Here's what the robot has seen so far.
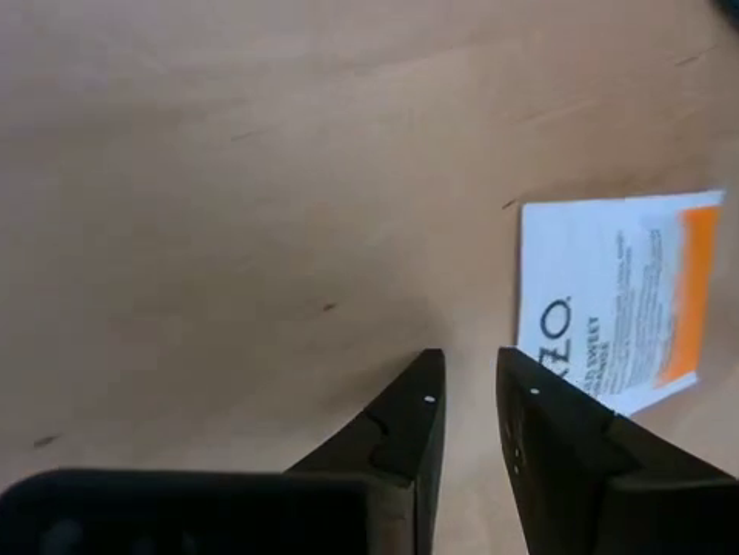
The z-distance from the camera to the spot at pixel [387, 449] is 6 cm.
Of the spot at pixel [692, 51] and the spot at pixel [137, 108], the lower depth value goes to the spot at pixel [137, 108].
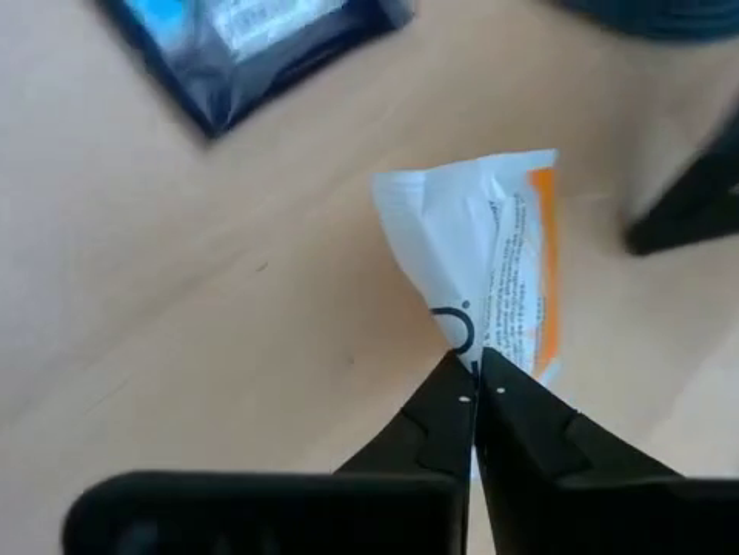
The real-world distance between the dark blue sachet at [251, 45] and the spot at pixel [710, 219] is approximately 14 cm.
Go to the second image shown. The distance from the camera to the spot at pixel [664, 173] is 18 cm.
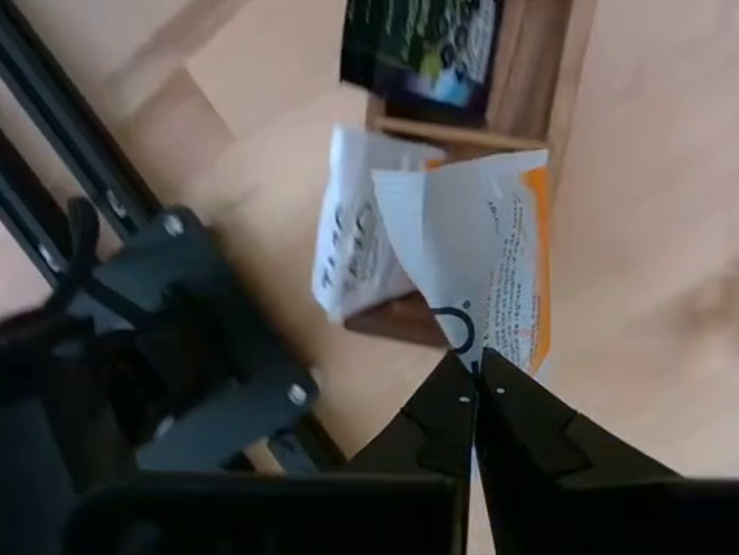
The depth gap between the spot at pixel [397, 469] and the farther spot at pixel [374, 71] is 11 cm.
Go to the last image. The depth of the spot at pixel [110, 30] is 27 cm.
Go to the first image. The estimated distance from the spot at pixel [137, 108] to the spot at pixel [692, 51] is 14 cm.
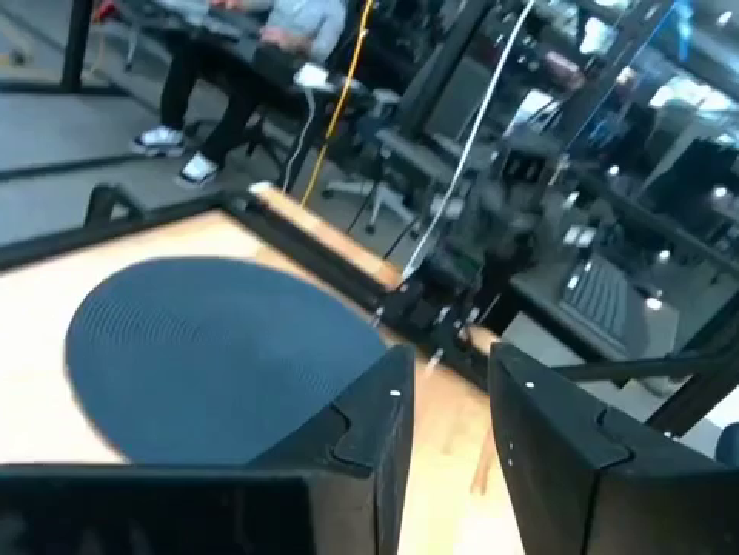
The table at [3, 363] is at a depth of 45 cm.
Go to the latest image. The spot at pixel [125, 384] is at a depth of 49 cm.
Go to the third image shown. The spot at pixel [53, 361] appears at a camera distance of 16 cm.
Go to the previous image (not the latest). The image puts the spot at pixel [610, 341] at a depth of 24 cm.
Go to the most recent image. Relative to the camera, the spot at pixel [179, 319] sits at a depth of 59 cm.
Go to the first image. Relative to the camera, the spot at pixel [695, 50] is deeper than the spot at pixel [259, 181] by 5 cm.
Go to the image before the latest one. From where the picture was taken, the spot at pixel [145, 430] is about 22 cm away.
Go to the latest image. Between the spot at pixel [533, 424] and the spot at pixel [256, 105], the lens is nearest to the spot at pixel [533, 424].
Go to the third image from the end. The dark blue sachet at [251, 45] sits 11 cm from the camera.
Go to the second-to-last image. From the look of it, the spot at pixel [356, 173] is 18 cm from the camera.
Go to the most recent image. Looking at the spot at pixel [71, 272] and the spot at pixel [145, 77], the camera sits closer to the spot at pixel [71, 272].
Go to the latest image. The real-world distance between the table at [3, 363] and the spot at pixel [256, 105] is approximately 219 cm.
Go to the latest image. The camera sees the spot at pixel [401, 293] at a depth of 75 cm.
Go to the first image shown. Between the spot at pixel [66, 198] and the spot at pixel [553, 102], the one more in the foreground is the spot at pixel [66, 198].
